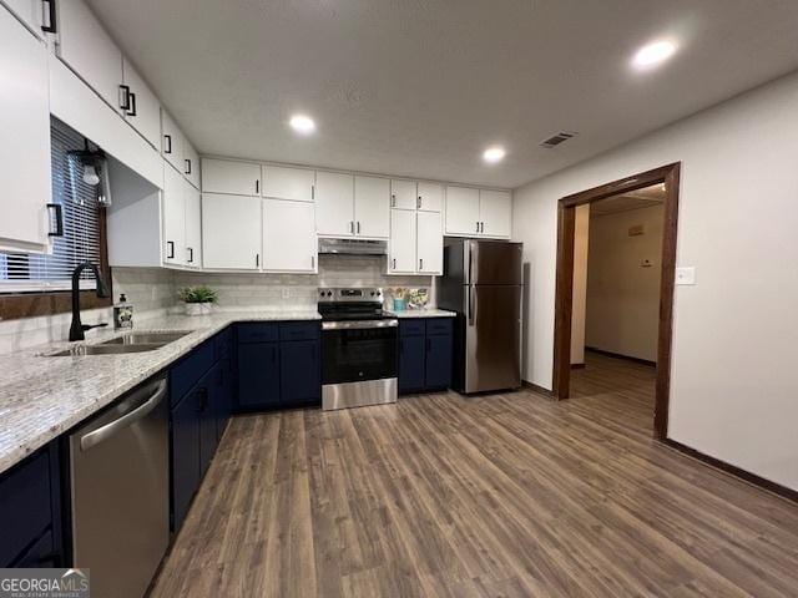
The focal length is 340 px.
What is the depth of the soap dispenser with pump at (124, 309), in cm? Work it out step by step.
Edge pixels: (123, 293), (123, 328)
Actual size ≈ 24.1 cm
Size in pixels = 328 - 293 = 35 px
Distance = focal length × actual size / size in pixels = 340 × 24.1 / 35 = 234.1 cm
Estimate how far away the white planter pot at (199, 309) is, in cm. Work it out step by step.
Edge pixels: (184, 309), (213, 308)
Actual size ≈ 26.6 cm
Size in pixels = √((213 - 184)² + (309 - 308)²) = 29 px
Distance = focal length × actual size / size in pixels = 340 × 26.6 / 29 = 311.9 cm
